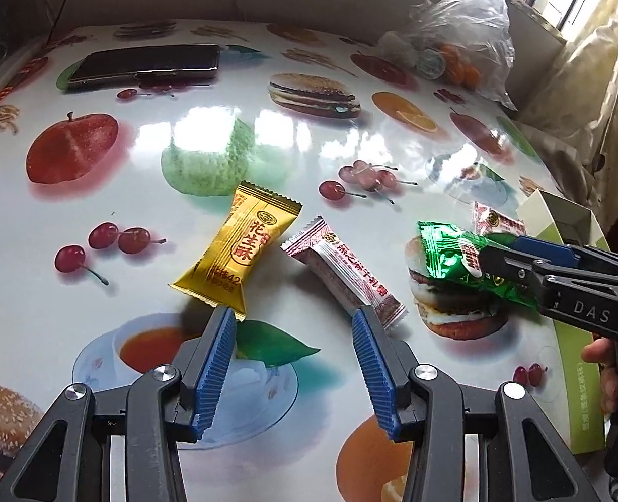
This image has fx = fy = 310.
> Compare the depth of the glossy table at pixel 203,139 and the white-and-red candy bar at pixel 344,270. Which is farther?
The glossy table lies farther out.
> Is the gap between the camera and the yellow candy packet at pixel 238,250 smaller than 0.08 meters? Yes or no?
No.
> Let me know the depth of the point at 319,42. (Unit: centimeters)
36 centimeters.
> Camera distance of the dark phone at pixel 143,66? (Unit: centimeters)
Depth: 23 centimeters.
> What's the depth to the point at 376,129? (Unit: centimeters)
It's roughly 27 centimeters from the lens.
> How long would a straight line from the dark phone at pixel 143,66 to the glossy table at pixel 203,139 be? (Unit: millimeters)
I'd say 133 millimeters.
